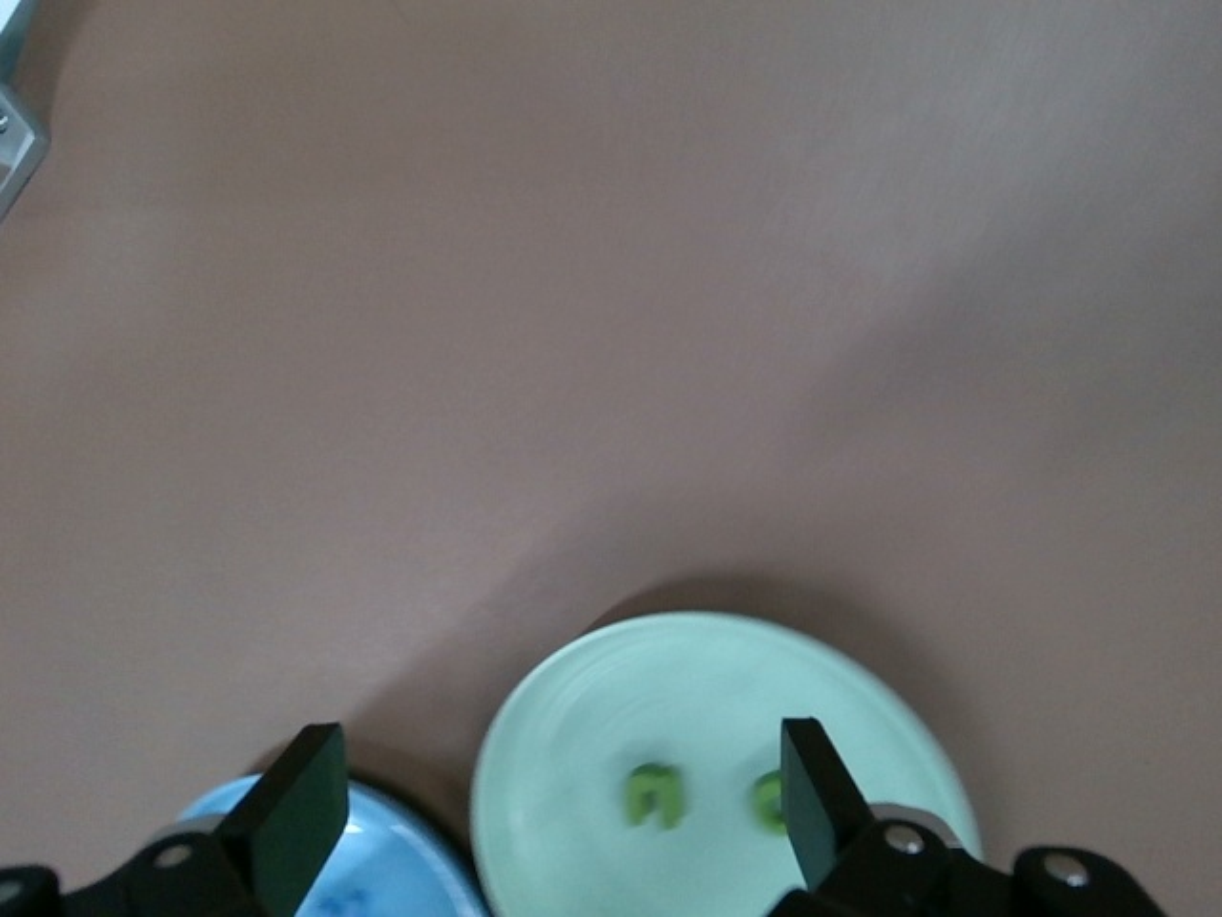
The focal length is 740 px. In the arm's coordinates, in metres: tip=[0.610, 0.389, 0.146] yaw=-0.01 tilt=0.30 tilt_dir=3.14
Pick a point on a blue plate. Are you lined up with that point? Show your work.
Blue plate: at (392, 868)
Spot straight below the gripper: (691, 563)
Error right in the image ≈ -0.145 m
Error up in the image ≈ -0.157 m
Image right, in the arm's axes = (cos(yaw), sin(yaw)) = (cos(-0.01), sin(-0.01)) = (1.000, -0.010)
Image up, in the arm's axes = (-sin(yaw), cos(yaw)) = (0.010, 1.000)
Move = error right × image right + error up × image up = -0.145 × (1.000, -0.010) + (-0.157) × (0.010, 1.000) = (-0.147, -0.156) m
Goal = tip + move = (0.610, 0.389) + (-0.147, -0.156) = (0.463, 0.233) m
Length of the move = √((-0.147)² + (-0.156)²) = 0.214 m
Lined up (within 0.02 m)? 0.214 ≥ 0.02, so no
